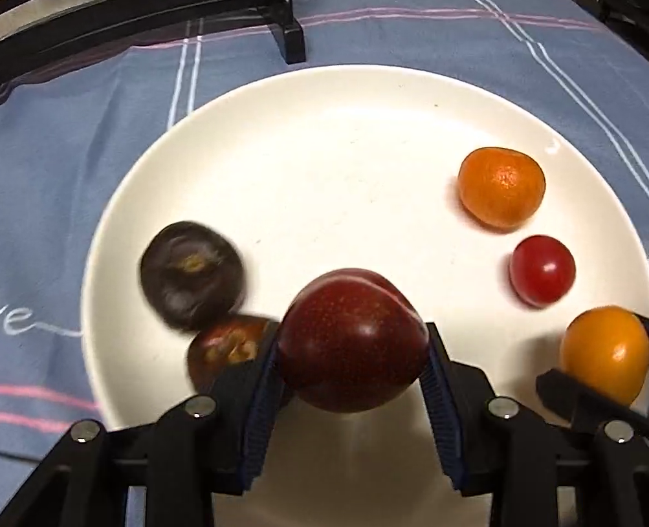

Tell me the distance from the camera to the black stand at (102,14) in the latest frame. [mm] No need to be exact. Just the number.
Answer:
261
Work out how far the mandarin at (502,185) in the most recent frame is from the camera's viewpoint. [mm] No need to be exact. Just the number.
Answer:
167
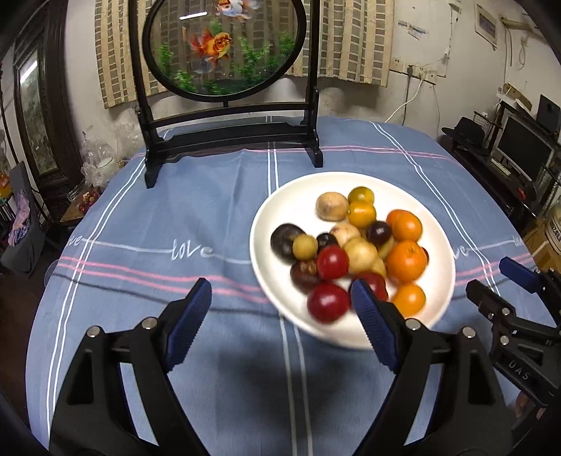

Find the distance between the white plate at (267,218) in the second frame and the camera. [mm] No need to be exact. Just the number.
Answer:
263
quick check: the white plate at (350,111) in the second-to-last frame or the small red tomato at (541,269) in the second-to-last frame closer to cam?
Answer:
small red tomato
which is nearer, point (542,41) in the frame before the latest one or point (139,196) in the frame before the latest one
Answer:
point (139,196) in the frame before the latest one
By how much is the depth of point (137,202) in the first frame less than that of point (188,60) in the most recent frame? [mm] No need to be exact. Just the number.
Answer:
114
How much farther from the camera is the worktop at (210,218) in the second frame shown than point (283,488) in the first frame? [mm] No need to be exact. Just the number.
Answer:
169
